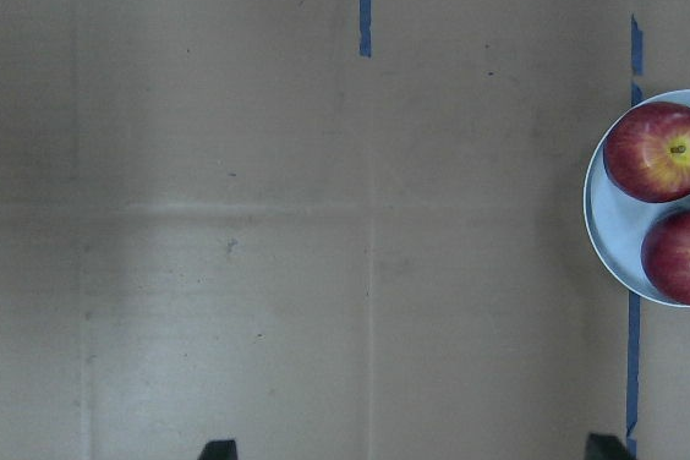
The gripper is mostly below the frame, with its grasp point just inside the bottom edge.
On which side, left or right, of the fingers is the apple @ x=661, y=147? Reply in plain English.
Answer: I'm going with right.
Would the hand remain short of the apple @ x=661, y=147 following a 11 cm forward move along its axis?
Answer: yep
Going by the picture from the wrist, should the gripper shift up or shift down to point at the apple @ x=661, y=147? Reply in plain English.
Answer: Up, in the camera frame.
